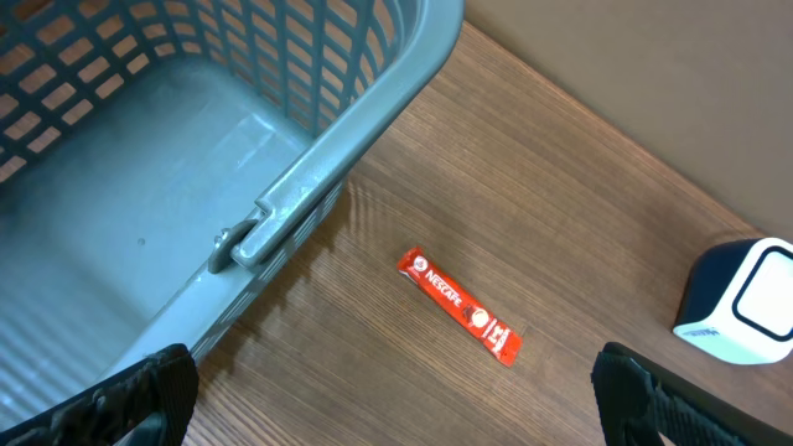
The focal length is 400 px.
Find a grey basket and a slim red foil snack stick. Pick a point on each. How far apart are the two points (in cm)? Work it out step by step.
Grey basket: at (186, 104), depth ≈ 41.6 cm
Slim red foil snack stick: at (499, 340), depth ≈ 42.0 cm
Offset across the image ≈ 40.9 cm
Depth offset = 42.0 - 41.6 = 0.4 cm
Straight-line distance = √(offset across the image² + depth offset²) = √(40.9² + 0.4²) = 40.9 cm
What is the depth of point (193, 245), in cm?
38.6
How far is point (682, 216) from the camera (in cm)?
50.1
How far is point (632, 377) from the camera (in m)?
0.08
